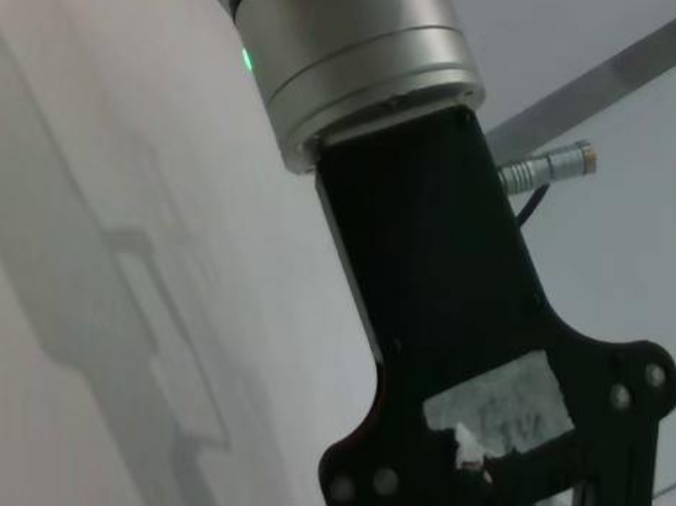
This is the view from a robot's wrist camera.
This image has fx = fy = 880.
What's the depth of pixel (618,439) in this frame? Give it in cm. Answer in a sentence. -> From where the picture was taken, pixel (618,439) is about 19.1 cm away.
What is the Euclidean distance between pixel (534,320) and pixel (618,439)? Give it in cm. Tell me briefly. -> Pixel (534,320) and pixel (618,439) are 3.1 cm apart.
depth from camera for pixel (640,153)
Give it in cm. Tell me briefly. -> Pixel (640,153) is at a depth of 92.6 cm.
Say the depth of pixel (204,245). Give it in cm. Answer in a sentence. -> The distance from the camera to pixel (204,245) comes out to 33.1 cm.
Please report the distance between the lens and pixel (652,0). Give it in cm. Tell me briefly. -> Pixel (652,0) appears at a camera distance of 84.5 cm.
